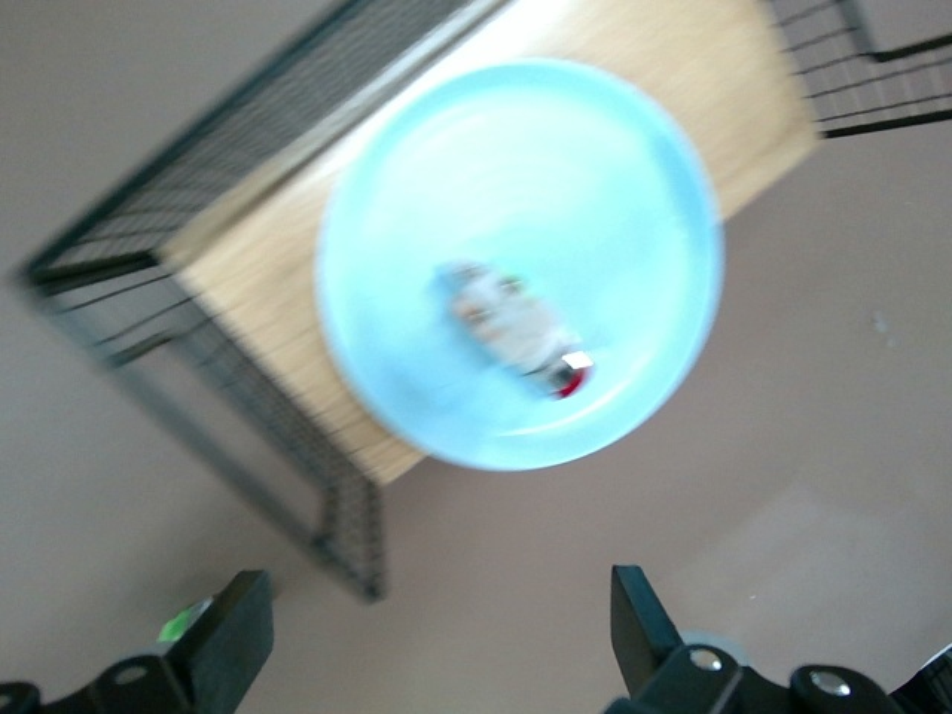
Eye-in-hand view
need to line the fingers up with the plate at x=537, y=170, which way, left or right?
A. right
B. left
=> A.
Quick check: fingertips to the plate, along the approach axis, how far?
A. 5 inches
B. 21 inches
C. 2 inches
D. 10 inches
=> A.
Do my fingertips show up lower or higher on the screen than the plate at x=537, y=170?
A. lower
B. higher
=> A.
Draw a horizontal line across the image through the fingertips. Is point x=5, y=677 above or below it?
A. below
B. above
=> A.
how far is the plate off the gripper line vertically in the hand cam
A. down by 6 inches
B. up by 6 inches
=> B.
